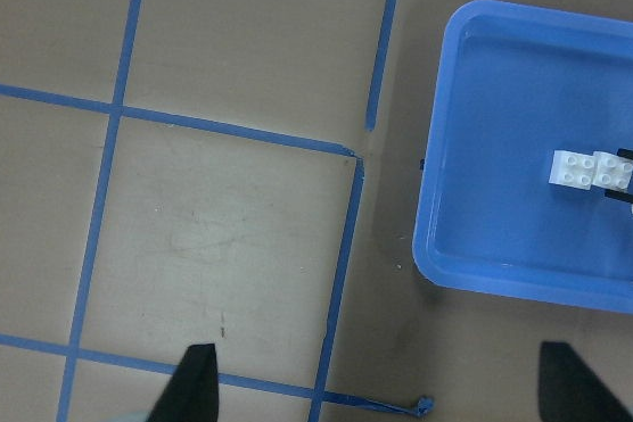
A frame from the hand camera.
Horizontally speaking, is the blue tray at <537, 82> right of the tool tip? Yes
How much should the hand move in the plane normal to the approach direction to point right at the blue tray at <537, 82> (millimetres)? You'd move 177 millimetres to the right and 91 millimetres up.
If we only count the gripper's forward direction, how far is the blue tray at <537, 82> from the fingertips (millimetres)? Still 366 millimetres.
